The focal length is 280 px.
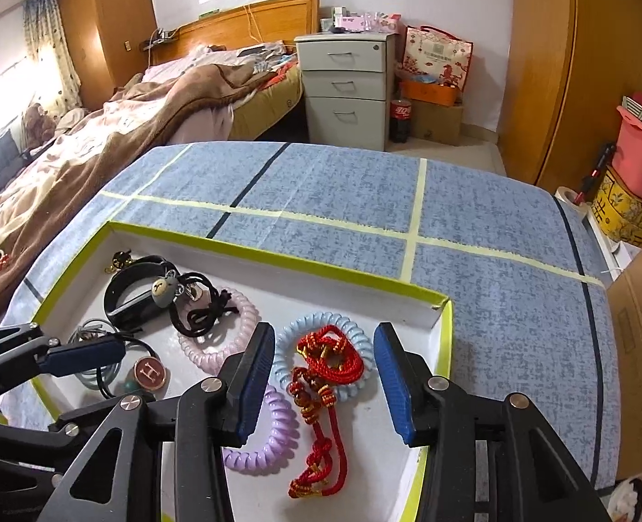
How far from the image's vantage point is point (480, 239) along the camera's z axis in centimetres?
19.1

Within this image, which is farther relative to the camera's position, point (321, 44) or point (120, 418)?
point (321, 44)

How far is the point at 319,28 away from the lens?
1160 millimetres

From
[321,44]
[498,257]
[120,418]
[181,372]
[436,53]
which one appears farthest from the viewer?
[436,53]

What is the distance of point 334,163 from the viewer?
0.27 meters

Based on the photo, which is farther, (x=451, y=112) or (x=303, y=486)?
(x=451, y=112)

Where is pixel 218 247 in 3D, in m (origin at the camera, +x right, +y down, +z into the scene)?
(-0.064, -0.009, 0.168)

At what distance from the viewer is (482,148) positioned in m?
1.29

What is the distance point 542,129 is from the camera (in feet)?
2.05

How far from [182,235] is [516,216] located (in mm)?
271

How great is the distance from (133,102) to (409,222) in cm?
152.4

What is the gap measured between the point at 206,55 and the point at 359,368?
6.123 ft

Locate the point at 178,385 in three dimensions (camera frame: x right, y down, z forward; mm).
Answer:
(-83, 72, 136)

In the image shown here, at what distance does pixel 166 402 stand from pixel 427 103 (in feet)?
4.94

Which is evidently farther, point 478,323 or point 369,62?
point 369,62

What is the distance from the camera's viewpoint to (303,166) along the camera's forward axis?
10.60 inches

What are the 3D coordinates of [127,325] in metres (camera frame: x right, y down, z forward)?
(-0.133, 0.044, 0.156)

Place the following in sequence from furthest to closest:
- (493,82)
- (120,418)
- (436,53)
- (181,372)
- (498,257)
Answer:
1. (493,82)
2. (436,53)
3. (498,257)
4. (181,372)
5. (120,418)

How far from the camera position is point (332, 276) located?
0.15 m

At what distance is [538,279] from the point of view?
0.16 metres

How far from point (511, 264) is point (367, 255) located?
0.11 m

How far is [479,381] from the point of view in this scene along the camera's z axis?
0.414 feet
